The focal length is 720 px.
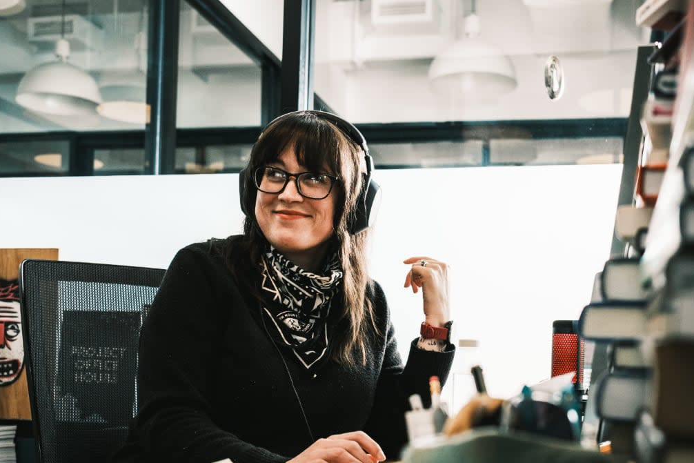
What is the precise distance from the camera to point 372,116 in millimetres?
2501

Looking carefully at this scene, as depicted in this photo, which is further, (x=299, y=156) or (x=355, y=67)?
(x=355, y=67)

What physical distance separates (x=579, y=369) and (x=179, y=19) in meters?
2.02

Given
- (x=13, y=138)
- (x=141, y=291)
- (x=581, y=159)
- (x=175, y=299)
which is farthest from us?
(x=13, y=138)

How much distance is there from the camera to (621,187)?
148cm

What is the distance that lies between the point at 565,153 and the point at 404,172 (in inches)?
20.2

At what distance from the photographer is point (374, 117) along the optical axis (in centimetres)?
250

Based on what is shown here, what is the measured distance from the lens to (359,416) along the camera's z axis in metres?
1.50

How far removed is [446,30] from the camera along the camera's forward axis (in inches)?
97.7

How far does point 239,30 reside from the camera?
291 centimetres

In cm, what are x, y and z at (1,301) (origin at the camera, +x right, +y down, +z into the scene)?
(-122, 25, 255)

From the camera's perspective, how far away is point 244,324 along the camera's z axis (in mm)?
1392

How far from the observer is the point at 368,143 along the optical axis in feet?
8.11

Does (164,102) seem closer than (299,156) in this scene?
No

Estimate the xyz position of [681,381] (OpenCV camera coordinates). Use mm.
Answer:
(165, 74, 347)

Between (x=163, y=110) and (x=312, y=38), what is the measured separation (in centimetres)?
68

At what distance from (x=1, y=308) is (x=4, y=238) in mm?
254

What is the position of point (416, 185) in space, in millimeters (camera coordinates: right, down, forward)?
(226, -148, 2329)

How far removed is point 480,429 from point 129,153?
2.46 meters

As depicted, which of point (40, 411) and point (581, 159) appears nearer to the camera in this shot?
point (40, 411)

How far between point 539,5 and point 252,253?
1.48 m

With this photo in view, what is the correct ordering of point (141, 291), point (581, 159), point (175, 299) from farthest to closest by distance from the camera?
1. point (581, 159)
2. point (141, 291)
3. point (175, 299)

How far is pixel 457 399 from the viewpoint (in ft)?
6.46
